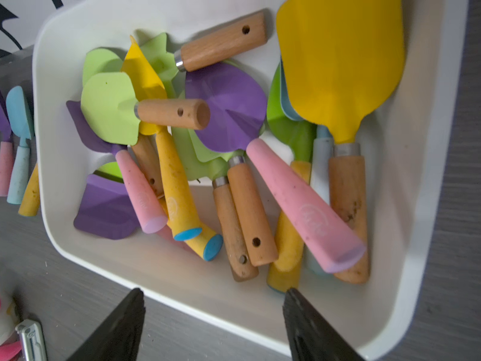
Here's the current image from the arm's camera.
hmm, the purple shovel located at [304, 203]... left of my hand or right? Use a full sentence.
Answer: The side of the gripper that the purple shovel located at [304, 203] is on is the right.
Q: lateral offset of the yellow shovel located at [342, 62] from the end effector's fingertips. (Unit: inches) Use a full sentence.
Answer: The left/right displacement of the yellow shovel located at [342, 62] relative to the tool tip is 3.0 inches right.
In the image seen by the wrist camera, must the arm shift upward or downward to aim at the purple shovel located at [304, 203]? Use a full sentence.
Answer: In this camera frame, the fingers aim at the purple shovel located at [304, 203] once they move up.
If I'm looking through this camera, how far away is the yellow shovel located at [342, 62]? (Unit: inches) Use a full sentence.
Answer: From the lens, the yellow shovel located at [342, 62] is about 5.0 inches away.
